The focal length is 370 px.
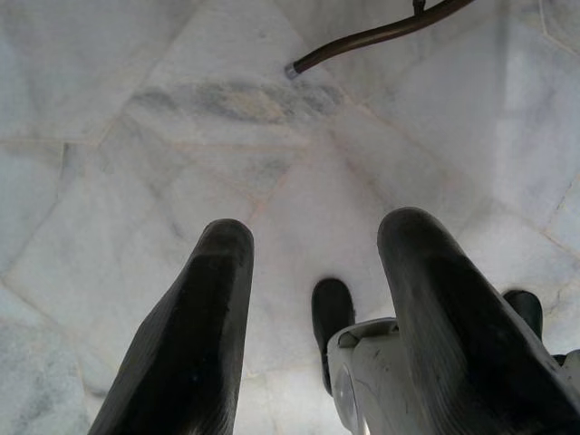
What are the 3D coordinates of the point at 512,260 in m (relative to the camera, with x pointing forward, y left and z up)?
(0.630, -0.377, -0.075)

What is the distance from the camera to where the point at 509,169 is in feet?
2.101

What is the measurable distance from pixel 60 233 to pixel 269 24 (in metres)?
0.541

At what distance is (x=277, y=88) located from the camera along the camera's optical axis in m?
0.663

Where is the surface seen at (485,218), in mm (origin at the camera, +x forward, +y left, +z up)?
(636, -333, -3)

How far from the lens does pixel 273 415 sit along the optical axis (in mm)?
622

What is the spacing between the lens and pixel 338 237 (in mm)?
640

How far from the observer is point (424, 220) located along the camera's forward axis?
0.095 metres

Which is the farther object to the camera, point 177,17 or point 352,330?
point 177,17

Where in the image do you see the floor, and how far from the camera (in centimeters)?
(182, 136), 66.6 centimeters

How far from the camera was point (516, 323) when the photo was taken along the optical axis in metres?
0.064

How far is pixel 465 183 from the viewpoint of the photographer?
0.641 meters

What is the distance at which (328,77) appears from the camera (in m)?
0.660

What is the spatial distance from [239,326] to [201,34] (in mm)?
718

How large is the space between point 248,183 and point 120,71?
32.5 centimetres

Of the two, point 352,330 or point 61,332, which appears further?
point 61,332

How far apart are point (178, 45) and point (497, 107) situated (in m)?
0.590

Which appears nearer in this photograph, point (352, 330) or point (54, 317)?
point (352, 330)
